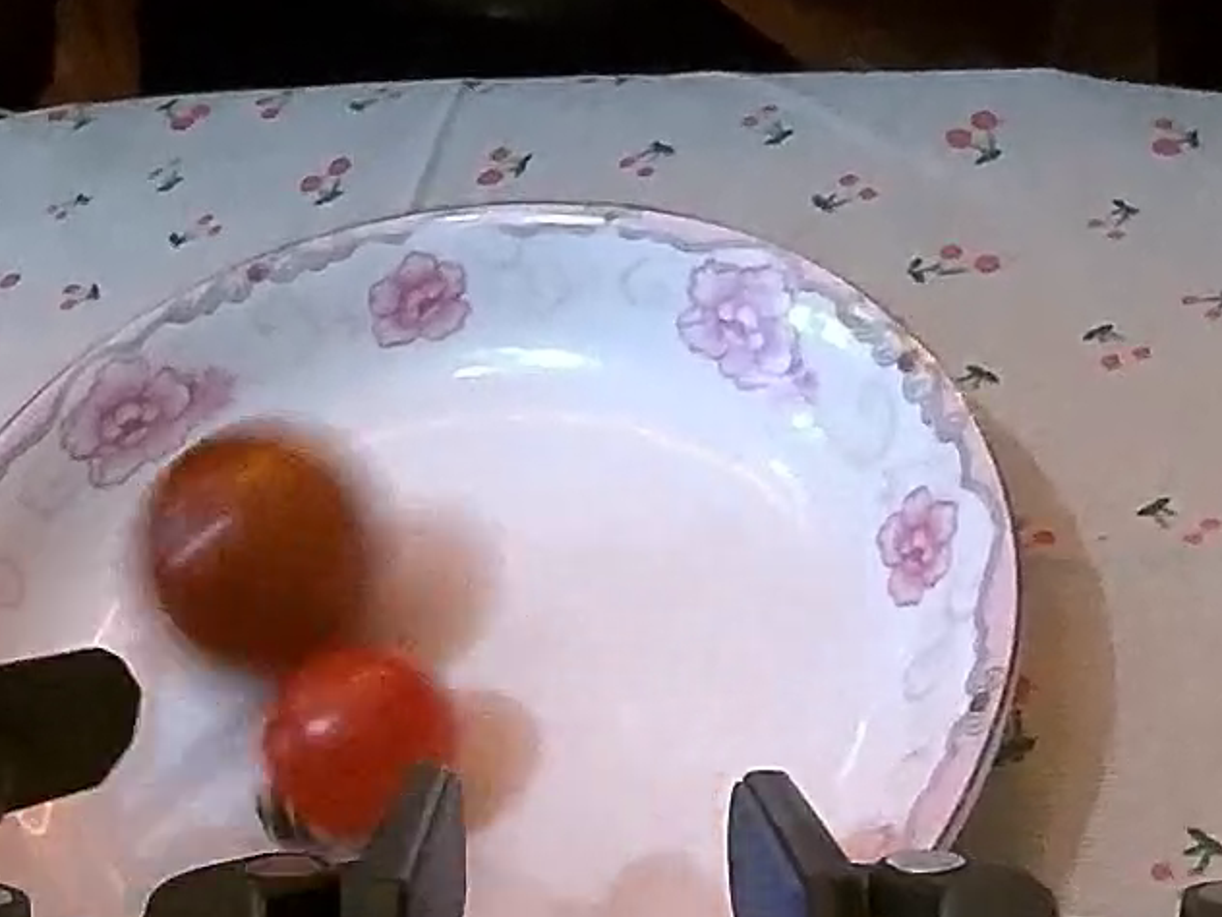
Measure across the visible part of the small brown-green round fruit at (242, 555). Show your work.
Actual span ≈ 3.6 cm
Opposite edges: (156, 598), (353, 500)
Apparent span = √((353 - 156)² + (598 - 500)²) = 220 px
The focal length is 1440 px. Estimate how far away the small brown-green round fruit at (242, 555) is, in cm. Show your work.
Depth = focal length · actual span / apparent span = 1440 · 3.6 / 220 = 23.6 cm
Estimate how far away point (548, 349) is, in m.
0.270
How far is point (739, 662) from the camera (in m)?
0.221
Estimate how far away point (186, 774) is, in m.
0.223
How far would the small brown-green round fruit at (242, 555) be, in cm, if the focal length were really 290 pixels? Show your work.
Depth = focal length · actual span / apparent span = 290 · 3.6 / 220 = 4.7 cm
